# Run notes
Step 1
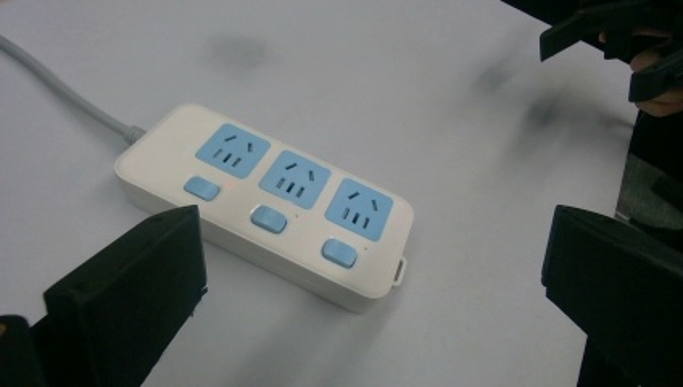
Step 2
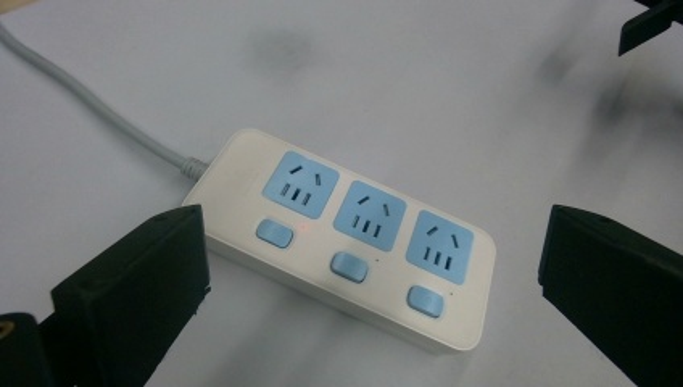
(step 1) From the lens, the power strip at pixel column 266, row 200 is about 19.7 cm away.
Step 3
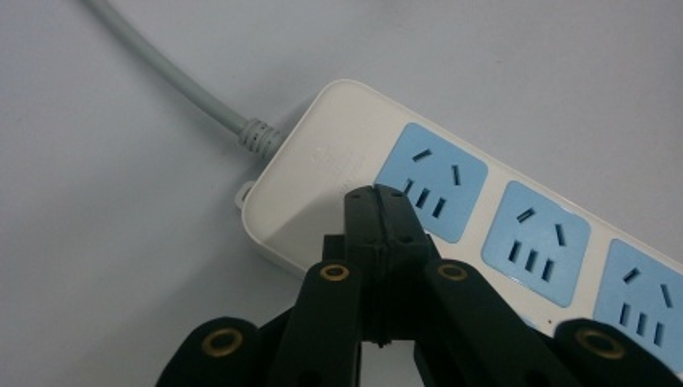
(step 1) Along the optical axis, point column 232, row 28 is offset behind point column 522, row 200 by 4.8 cm.
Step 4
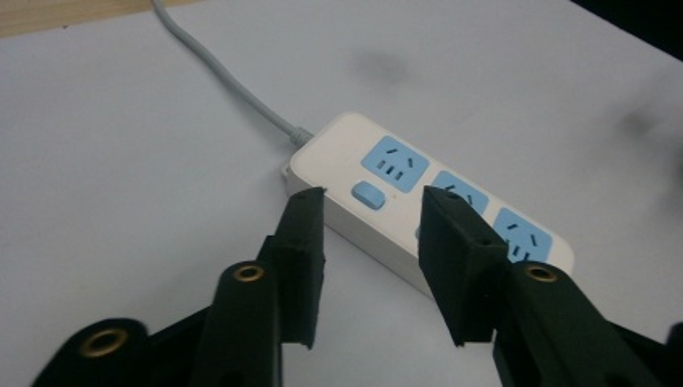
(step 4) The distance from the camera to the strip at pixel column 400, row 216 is 19.4 cm.
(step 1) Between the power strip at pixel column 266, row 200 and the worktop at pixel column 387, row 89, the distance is 18.5 cm.
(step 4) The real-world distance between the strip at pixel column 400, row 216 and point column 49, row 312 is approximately 17.8 cm.
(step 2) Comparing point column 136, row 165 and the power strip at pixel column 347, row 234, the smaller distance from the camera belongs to the power strip at pixel column 347, row 234.
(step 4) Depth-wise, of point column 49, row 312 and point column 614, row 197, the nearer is point column 49, row 312.
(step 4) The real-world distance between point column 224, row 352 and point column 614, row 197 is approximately 32.9 cm.
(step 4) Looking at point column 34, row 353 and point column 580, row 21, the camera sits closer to point column 34, row 353.
